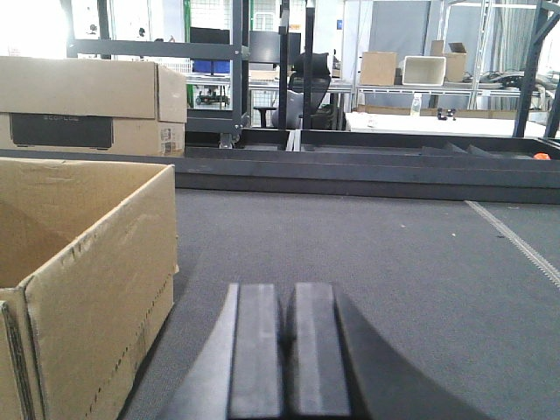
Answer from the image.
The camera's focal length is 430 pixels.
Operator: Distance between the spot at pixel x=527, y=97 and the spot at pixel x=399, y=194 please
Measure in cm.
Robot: They're about 146.5 centimetres apart.
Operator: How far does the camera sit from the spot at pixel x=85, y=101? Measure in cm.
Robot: It's about 104.7 centimetres away.
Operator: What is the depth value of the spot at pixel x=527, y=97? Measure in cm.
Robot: Roughly 208.4 centimetres.
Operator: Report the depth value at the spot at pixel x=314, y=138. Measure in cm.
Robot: 185.6 centimetres.
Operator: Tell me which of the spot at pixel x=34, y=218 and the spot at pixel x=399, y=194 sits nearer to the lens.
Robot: That would be the spot at pixel x=34, y=218.
